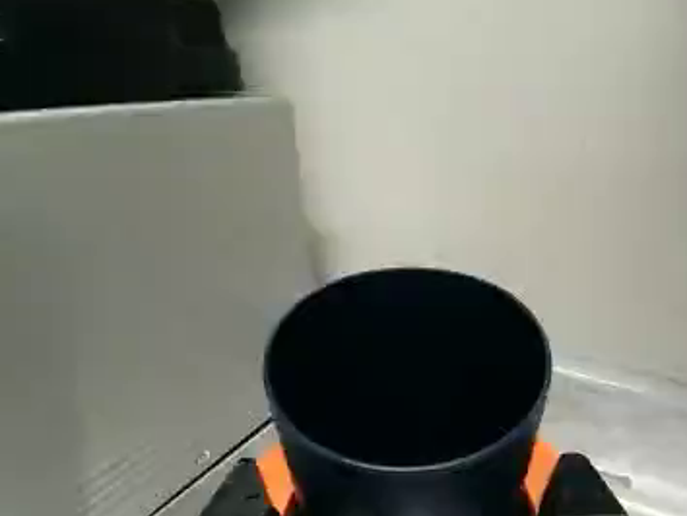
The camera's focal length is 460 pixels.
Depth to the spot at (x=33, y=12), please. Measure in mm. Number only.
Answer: 316
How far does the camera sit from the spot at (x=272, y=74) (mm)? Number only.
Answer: 538
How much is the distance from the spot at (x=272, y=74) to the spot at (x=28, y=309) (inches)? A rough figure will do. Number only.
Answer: 14
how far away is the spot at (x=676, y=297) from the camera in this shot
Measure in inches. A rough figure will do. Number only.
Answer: 14
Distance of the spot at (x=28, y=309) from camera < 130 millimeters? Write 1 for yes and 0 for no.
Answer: 0
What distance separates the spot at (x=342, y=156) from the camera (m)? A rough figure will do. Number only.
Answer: 0.52
